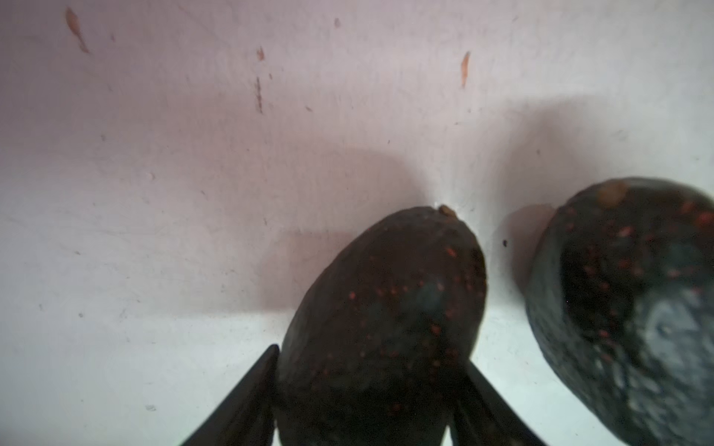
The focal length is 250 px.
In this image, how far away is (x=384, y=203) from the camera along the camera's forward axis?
0.312 ft

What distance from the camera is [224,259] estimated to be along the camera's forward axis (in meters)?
0.105

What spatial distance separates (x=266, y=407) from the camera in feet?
0.271

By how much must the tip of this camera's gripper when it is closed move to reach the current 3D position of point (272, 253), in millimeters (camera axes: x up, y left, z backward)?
(37, 35, -10)

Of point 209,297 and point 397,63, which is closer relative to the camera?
point 397,63

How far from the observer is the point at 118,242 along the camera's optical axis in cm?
10.1

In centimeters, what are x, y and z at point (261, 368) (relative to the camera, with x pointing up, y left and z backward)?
(-4.5, 3.2, -8.1)

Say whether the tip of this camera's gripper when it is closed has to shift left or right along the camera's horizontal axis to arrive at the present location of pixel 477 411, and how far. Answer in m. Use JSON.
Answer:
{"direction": "right", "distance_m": 0.033}

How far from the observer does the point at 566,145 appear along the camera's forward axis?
0.086 m

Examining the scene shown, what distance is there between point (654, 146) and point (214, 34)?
150mm

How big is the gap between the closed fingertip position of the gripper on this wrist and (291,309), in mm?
39

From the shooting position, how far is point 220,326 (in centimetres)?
11.8

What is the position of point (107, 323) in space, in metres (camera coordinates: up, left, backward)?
(-0.045, 0.117, -0.116)

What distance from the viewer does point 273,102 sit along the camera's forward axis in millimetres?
83

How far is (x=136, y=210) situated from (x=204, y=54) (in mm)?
62

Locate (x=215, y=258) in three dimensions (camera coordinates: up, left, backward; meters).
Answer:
(-0.016, 0.060, -0.105)

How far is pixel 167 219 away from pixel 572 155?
151mm

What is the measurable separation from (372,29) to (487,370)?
15.0cm

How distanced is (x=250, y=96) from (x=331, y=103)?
0.027m

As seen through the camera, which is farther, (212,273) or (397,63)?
(212,273)

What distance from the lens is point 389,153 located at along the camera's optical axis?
8.8cm

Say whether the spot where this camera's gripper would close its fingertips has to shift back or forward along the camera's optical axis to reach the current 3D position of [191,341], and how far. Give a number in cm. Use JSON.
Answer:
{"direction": "forward", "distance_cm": 2.6}

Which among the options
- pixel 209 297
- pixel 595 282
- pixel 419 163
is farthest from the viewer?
pixel 209 297

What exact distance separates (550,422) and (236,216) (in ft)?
0.647

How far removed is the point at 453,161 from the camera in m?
0.088

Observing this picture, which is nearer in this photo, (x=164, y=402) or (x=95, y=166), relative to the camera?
(x=95, y=166)

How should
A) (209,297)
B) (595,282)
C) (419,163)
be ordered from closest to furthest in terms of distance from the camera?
(595,282) < (419,163) < (209,297)
